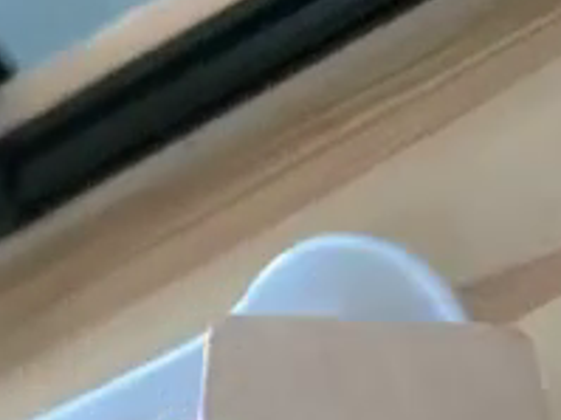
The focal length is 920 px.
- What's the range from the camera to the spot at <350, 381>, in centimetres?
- 7.8 centimetres.
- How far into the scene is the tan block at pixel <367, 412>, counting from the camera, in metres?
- 0.076 metres.
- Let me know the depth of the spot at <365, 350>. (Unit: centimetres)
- 8.0 centimetres.
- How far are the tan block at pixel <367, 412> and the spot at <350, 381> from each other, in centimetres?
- 0.3 centimetres.
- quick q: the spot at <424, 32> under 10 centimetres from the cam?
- No.
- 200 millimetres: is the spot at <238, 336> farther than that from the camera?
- No.
